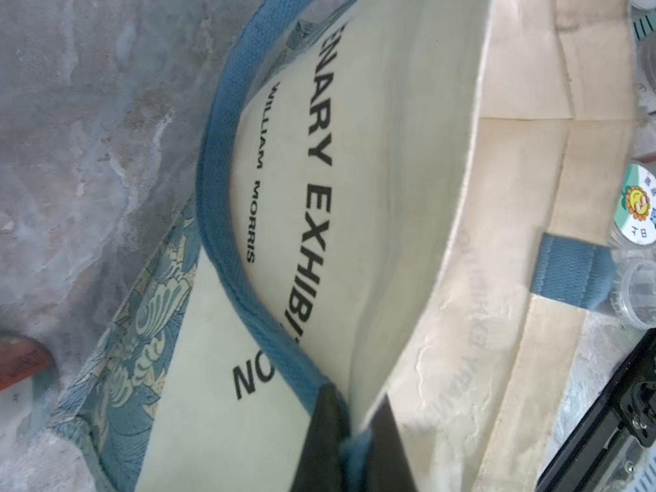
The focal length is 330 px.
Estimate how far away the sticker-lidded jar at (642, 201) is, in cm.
32.6
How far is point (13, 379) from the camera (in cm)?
21.2
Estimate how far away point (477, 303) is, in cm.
24.1
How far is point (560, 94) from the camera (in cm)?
18.7
